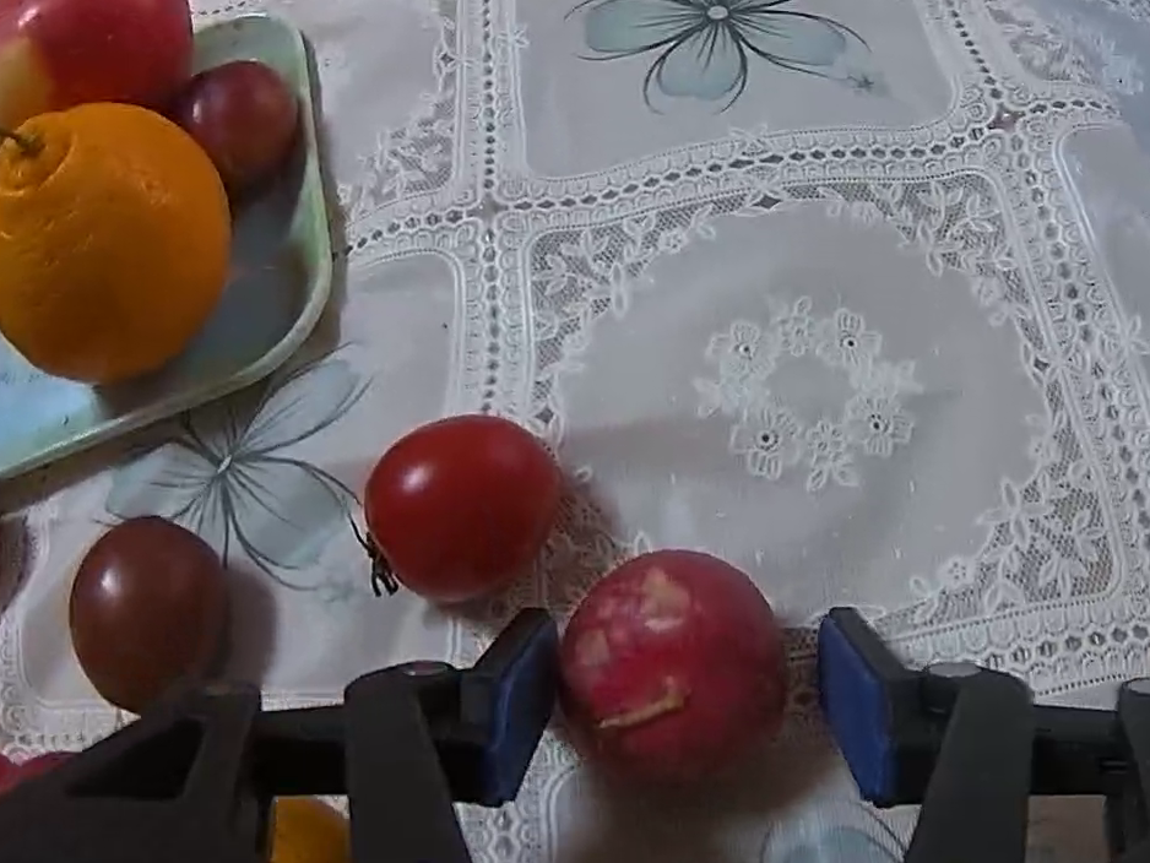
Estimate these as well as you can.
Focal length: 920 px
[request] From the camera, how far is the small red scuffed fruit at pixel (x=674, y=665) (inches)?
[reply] 5.2 in
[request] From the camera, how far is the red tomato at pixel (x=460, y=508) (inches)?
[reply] 6.2 in
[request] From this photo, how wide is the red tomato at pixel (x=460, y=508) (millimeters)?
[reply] 38 mm
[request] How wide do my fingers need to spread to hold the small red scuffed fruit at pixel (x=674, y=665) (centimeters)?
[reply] 3.5 cm
